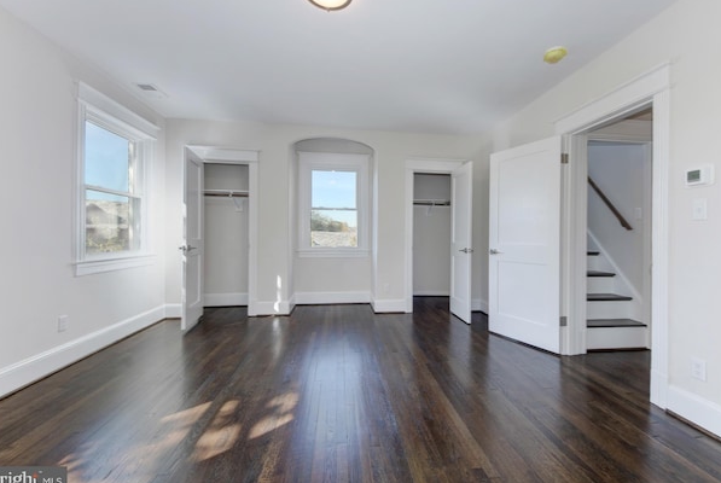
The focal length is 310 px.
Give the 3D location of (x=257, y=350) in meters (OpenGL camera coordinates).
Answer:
(-0.97, -1.04, -3.01)

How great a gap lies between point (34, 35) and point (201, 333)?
2.88 m

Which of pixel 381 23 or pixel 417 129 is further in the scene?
pixel 417 129

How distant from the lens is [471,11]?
197 centimetres

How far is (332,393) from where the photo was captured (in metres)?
2.19

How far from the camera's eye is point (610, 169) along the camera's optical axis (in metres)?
3.59

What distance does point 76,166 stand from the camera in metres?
2.76

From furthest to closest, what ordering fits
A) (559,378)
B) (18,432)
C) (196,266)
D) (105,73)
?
(196,266), (105,73), (559,378), (18,432)

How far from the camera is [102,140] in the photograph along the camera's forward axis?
10.4 ft

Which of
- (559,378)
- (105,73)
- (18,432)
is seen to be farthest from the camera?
(105,73)

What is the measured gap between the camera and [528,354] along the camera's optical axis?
114 inches

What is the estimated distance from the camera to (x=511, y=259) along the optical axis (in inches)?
131

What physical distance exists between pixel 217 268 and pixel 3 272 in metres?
2.55

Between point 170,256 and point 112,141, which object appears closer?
point 112,141

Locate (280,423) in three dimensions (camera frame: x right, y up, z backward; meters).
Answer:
(-0.47, -1.07, -1.86)

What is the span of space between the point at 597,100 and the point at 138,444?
12.8 ft

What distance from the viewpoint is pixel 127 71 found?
2895 millimetres

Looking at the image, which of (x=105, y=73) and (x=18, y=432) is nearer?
(x=18, y=432)

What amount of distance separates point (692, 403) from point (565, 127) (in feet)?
7.53

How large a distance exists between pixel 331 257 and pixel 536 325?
2.95 metres

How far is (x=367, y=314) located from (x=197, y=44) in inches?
135

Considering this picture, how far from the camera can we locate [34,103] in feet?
7.72

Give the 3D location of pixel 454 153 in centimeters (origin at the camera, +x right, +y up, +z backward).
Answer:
(138, 128, -444)
